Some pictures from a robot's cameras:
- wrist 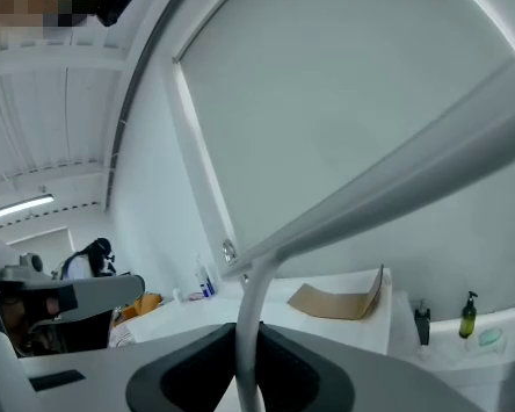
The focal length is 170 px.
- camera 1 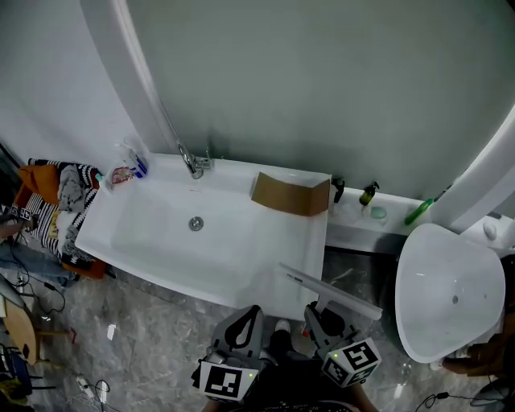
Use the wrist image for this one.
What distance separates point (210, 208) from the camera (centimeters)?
100.0 cm.

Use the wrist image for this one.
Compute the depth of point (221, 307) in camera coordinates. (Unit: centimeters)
Approximately 65.4 cm.

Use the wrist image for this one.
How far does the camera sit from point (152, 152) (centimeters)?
Roughly 124.6 cm.

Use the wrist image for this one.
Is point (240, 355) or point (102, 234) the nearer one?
Closer: point (240, 355)

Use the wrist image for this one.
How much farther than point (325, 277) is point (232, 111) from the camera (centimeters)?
Just about 42.0 cm.

